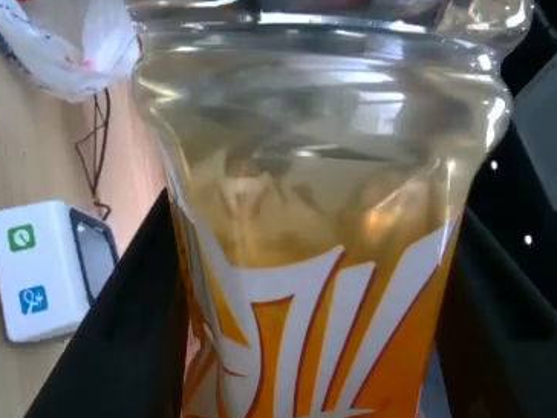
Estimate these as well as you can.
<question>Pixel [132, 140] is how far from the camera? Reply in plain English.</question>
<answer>In this image, the depth of pixel [132, 140] is roughly 851 mm.</answer>
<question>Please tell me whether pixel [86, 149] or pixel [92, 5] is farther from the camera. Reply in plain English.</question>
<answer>Between pixel [86, 149] and pixel [92, 5], the greater distance from the camera belongs to pixel [86, 149].</answer>
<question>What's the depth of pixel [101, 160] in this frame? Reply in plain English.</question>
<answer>The estimated depth of pixel [101, 160] from the camera is 824 mm.</answer>
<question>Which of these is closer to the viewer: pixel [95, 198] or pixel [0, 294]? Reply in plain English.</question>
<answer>The nearer to the camera, of pixel [95, 198] and pixel [0, 294], is pixel [0, 294].</answer>
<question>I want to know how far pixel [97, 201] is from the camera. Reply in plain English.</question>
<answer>The range from the camera to pixel [97, 201] is 771 mm.</answer>
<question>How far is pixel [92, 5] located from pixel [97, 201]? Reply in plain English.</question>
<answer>The distance separating pixel [92, 5] and pixel [97, 201] is roughly 284 mm.</answer>
